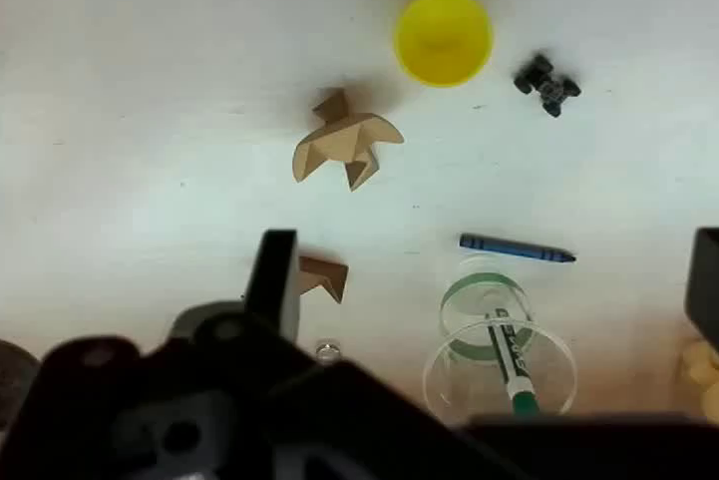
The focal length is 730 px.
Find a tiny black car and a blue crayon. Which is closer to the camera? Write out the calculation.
Tiny black car: at (548, 86), depth ≈ 47.3 cm
Blue crayon: at (516, 249), depth ≈ 53.1 cm
Depths: 47.3 < 53.1
Closer: tiny black car
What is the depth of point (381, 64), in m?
0.484
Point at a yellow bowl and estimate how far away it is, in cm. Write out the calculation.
Pixel: (445, 38)
Edges: (393, 38), (493, 38)
Span in the image = 493 − 393 = 100 px
True span ≈ 6.1 cm
Depth = focal length × true span ÷ span in the image = 730 × 6.1 ÷ 100 = 44.5 cm
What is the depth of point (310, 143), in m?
0.461
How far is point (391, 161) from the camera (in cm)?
51.4
